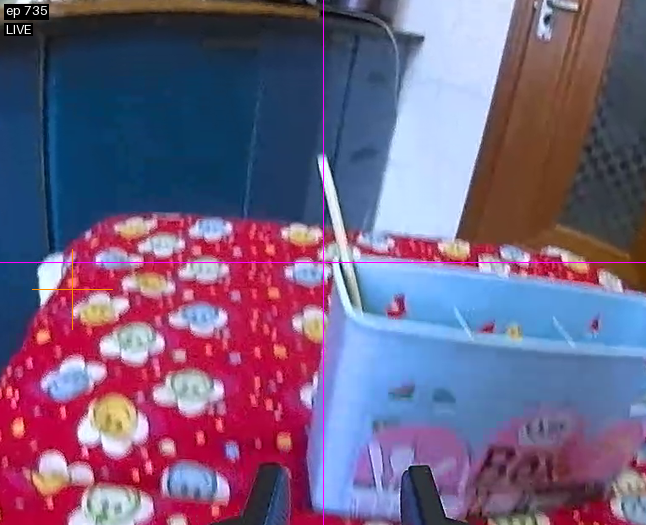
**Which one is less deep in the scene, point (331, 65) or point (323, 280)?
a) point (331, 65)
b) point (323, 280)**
b

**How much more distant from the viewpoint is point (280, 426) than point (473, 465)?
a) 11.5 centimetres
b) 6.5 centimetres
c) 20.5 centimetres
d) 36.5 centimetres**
b

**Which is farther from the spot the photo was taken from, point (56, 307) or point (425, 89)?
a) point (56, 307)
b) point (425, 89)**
b

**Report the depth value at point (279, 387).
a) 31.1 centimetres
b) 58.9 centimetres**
a

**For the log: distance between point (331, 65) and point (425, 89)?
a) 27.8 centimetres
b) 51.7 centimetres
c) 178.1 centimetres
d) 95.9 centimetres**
b

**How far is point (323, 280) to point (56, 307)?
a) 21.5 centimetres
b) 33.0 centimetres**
a

